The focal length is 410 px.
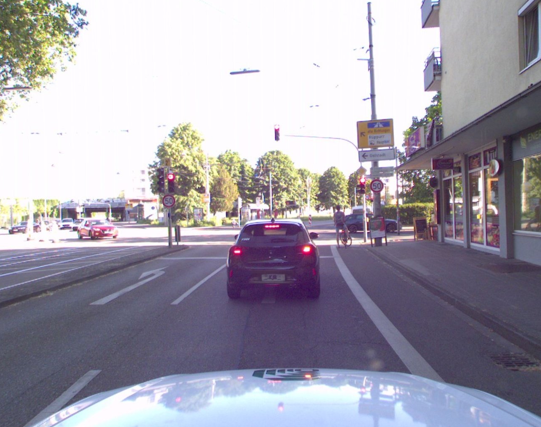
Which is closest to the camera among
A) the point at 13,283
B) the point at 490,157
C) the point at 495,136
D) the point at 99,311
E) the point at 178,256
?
the point at 99,311

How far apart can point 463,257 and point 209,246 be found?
39.8 ft

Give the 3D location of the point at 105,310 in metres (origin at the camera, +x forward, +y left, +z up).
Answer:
(6.62, 2.65, -1.54)

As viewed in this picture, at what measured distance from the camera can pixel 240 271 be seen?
718 cm

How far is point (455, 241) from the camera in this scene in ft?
49.5

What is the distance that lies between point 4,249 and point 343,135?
19299 millimetres

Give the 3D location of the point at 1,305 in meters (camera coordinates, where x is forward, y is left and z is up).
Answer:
(6.96, 4.50, -1.53)

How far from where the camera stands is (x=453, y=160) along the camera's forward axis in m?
15.0

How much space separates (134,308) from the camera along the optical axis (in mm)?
6739

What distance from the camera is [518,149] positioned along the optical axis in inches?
391

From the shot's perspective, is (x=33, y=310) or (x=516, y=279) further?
(x=516, y=279)

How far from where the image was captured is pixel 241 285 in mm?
7120

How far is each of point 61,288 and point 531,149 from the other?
10.9m

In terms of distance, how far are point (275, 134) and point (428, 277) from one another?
13748mm

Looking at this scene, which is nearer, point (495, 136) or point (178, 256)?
point (495, 136)

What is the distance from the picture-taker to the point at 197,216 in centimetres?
5686

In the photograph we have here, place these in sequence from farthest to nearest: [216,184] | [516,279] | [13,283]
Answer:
[216,184]
[13,283]
[516,279]

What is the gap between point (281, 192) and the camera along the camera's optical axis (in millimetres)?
76686

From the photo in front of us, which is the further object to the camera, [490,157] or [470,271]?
[490,157]

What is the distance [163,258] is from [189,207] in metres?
46.5

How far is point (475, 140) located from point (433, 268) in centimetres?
397

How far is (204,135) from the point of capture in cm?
6097

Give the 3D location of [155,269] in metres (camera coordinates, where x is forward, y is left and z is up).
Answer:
(11.49, 3.20, -1.57)
